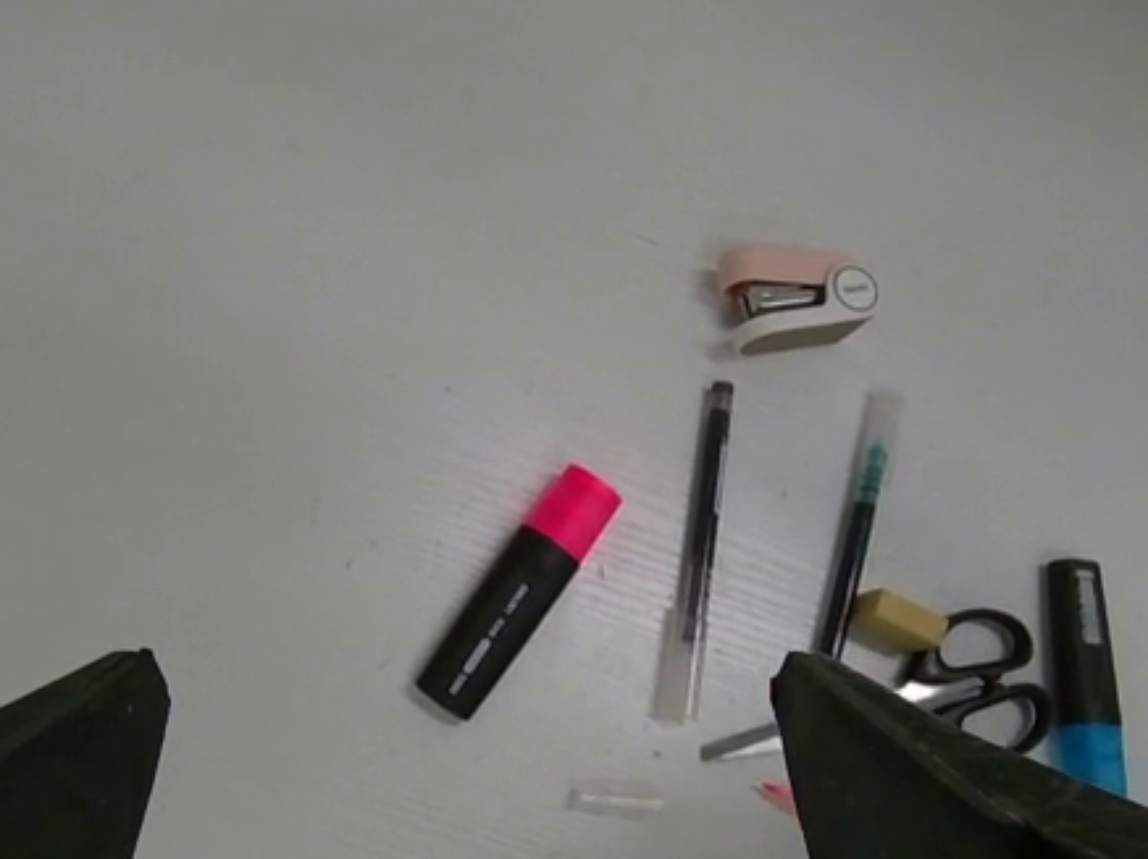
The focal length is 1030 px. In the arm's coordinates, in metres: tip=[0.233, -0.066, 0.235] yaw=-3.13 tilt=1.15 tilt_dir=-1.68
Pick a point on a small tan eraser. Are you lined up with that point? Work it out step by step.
Small tan eraser: pixel (897, 623)
Where the gripper would land if lowered straight down: (335, 759)
Offset right in the picture ≈ 0.218 m
Offset up in the picture ≈ 0.053 m
Picture right, in the arm's axes = (cos(yaw), sin(yaw)) = (cos(-3.13), sin(-3.13)) = (-1.000, -0.012)
Picture up, in the arm's axes = (-sin(yaw), cos(yaw)) = (0.012, -1.000)
Move = offset right × picture right + offset up × picture up = 0.218 × (-1.000, -0.012) + 0.053 × (0.012, -1.000) = (-0.217, -0.056) m
Goal = tip + move = (0.233, -0.066) + (-0.217, -0.056) = (0.016, -0.122) m
Distance to move = √((-0.217)² + (-0.056)²) = 0.224 m
Lined up (within 0.02 m)? 0.224 ≥ 0.02, so no
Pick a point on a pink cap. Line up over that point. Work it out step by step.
Pink cap: pixel (574, 508)
Where the gripper would land if lowered straight down: (335, 759)
Offset right in the picture ≈ 0.085 m
Offset up in the picture ≈ 0.093 m
Picture right, in the arm's axes = (cos(yaw), sin(yaw)) = (cos(-3.13), sin(-3.13)) = (-1.000, -0.012)
Picture up, in the arm's axes = (-sin(yaw), cos(yaw)) = (0.012, -1.000)
Move = offset right × picture right + offset up × picture up = 0.085 × (-1.000, -0.012) + 0.093 × (0.012, -1.000) = (-0.084, -0.094) m
Goal = tip + move = (0.233, -0.066) + (-0.084, -0.094) = (0.149, -0.160) m
Distance to move = √((-0.084)² + (-0.094)²) = 0.126 m
Lined up before moving (within 0.02 m)? 0.126 ≥ 0.02, so no
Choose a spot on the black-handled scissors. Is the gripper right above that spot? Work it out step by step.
Black-handled scissors: pixel (954, 692)
Where the gripper would land if lowered straight down: (335, 759)
Offset right in the picture ≈ 0.254 m
Offset up in the picture ≈ 0.028 m
Picture right, in the arm's axes = (cos(yaw), sin(yaw)) = (cos(-3.13), sin(-3.13)) = (-1.000, -0.012)
Picture up, in the arm's axes = (-sin(yaw), cos(yaw)) = (0.012, -1.000)
Move = offset right × picture right + offset up × picture up = 0.254 × (-1.000, -0.012) + 0.028 × (0.012, -1.000) = (-0.254, -0.031) m
Goal = tip + move = (0.233, -0.066) + (-0.254, -0.031) = (-0.021, -0.097) m
Distance to move = √((-0.254)² + (-0.031)²) = 0.256 m
Lined up (within 0.02 m)? 0.256 ≥ 0.02, so no
